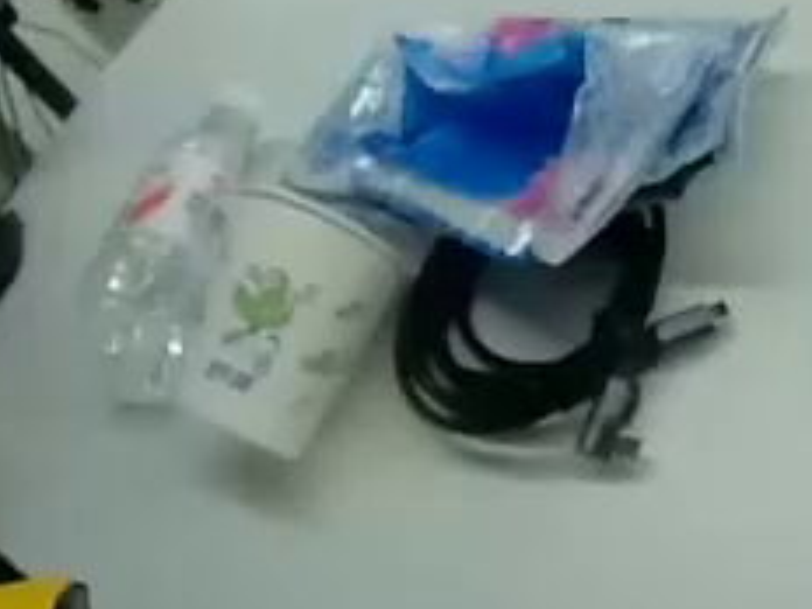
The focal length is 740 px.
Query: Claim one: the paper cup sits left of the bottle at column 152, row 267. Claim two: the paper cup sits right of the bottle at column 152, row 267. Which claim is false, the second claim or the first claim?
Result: the first claim
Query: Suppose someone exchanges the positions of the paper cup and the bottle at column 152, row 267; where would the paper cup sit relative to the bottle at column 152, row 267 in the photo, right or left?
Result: left
